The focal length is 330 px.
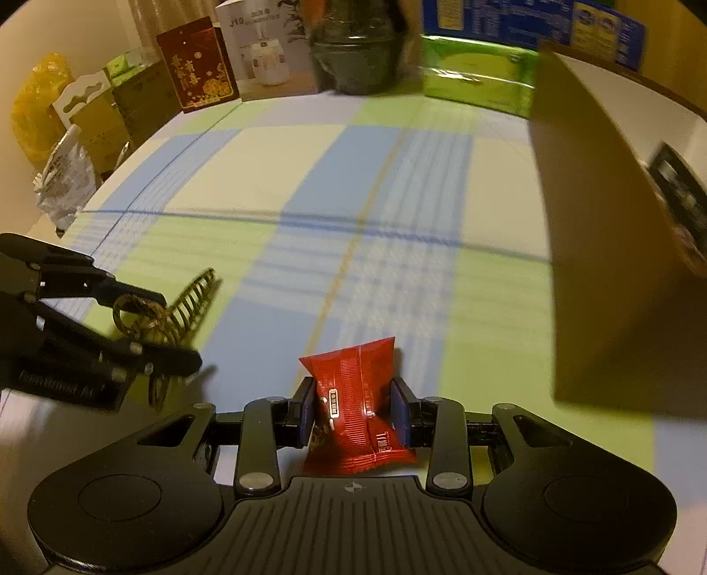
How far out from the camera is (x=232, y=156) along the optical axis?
0.342 meters

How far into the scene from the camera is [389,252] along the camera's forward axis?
22.9cm

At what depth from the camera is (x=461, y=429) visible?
78 millimetres

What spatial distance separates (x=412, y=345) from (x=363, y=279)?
58 millimetres

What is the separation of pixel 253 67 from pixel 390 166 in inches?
12.49

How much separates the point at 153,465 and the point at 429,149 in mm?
335

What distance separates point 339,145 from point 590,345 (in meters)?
0.301

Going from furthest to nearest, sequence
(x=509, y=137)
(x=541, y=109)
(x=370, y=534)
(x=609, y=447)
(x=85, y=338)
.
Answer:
1. (x=509, y=137)
2. (x=541, y=109)
3. (x=609, y=447)
4. (x=85, y=338)
5. (x=370, y=534)

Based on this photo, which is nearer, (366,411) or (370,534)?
(370,534)

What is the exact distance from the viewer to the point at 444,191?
0.260 metres

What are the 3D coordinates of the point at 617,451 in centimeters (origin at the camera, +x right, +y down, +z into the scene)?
(15.0, 8.2, 12.8)

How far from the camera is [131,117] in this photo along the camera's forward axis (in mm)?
811

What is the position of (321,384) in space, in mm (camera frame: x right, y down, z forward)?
(-12, 32, 135)

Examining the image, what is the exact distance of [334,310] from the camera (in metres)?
0.207

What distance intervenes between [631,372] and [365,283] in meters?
0.165

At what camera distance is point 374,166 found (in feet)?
0.955

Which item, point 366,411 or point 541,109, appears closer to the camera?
point 366,411

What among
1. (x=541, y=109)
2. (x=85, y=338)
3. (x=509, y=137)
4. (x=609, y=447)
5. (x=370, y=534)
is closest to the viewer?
(x=370, y=534)

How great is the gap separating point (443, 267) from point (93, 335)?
205mm

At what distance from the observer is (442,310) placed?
0.198m

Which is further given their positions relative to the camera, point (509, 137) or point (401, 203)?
point (509, 137)

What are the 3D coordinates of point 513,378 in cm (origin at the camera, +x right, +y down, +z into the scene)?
(9.0, 4.0, 16.7)

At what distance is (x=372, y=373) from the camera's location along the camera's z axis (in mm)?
137
